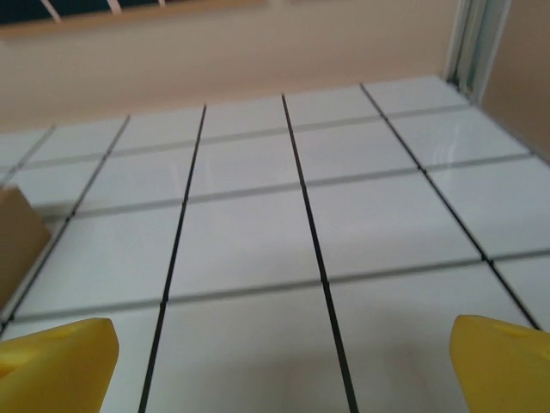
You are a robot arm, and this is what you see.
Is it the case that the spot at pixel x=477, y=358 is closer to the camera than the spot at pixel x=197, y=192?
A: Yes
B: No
A
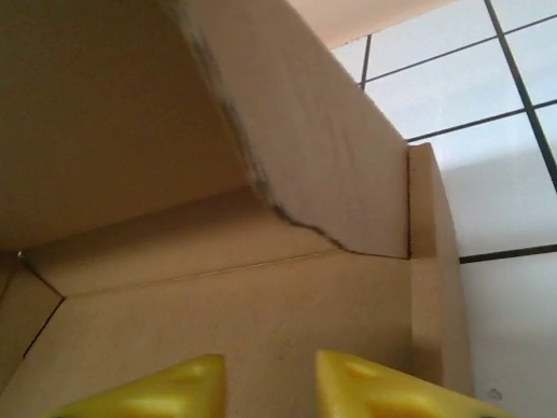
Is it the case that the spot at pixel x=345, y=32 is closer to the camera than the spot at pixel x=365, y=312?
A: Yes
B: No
B
